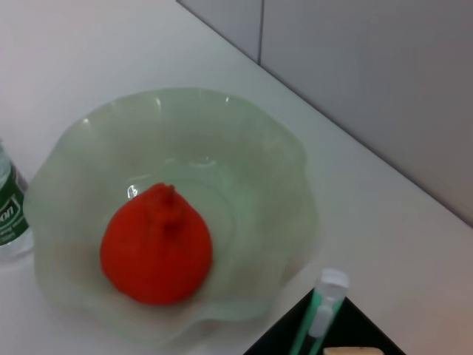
Question: i wonder if the orange is wider than 1.5 inches
(Y/N)
Answer: Y

Question: What distance separates the orange at (157, 246) from the fruit plate at (244, 122)? [inches] Leave out the unit.
Answer: 5.7

Question: Does the fruit plate measure wider than 10 inches across? (Y/N)
Answer: N

Question: Along the viewing direction, how far away is the orange? [inches] Leave out the unit.
Answer: 12.1

